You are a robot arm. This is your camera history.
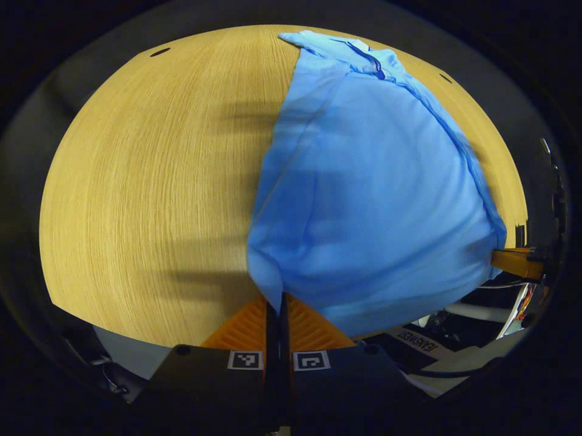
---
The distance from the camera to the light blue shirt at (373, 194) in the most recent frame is 16.4 cm.
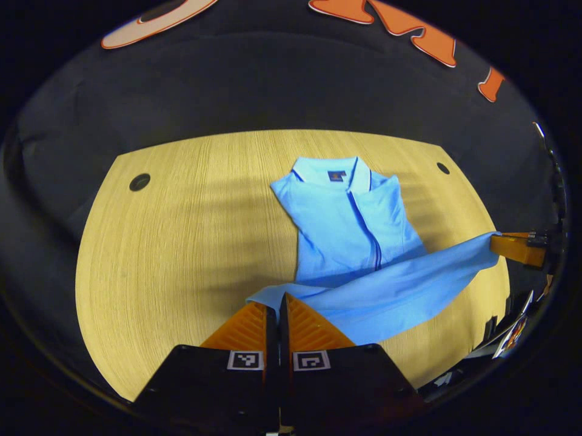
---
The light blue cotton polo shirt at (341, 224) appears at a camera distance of 32.2 cm.
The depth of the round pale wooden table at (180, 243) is 28.3 cm.
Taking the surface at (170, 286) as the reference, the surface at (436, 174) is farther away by 22.7 cm.
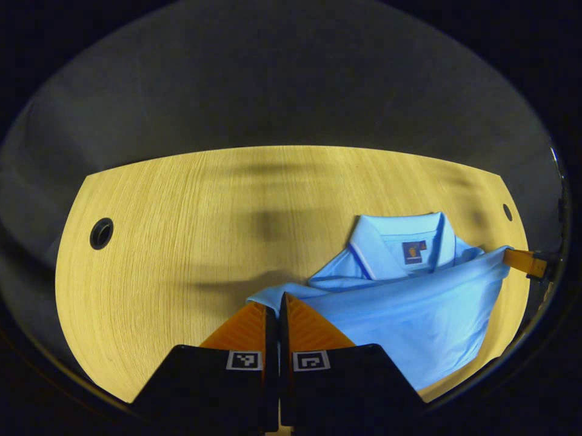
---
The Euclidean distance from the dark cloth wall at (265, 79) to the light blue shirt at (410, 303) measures 31.9 cm.
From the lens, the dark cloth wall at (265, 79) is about 15.6 cm away.
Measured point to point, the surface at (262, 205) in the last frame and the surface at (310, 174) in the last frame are 9.4 cm apart.
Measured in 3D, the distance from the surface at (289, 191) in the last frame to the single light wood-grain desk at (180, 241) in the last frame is 16.4 cm.
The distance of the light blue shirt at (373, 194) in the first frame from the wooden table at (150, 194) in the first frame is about 20.6 cm.
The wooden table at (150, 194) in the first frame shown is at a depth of 14.4 cm.
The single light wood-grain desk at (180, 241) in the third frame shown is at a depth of 21.5 cm.
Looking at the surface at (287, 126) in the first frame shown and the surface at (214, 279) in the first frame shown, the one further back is the surface at (287, 126) in the first frame shown.
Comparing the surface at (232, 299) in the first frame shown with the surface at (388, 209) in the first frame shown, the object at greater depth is the surface at (388, 209) in the first frame shown.
